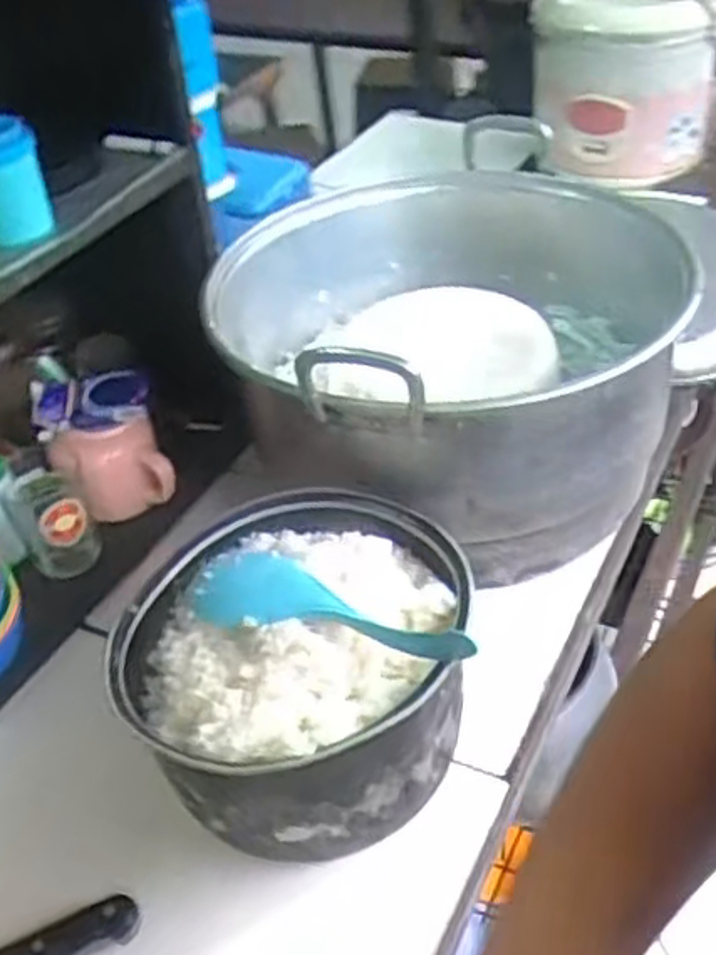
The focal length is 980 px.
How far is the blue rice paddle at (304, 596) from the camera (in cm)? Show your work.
Opposite edges: (190, 592), (473, 639)
Physical size: about 18.1 cm
Size in the image = sqrt((473 - 190)^2 + (639 - 592)^2) = 287 px
Distance from the camera = focal length * physical size / size in the image = 980 * 18.1 / 287 = 61.8 cm
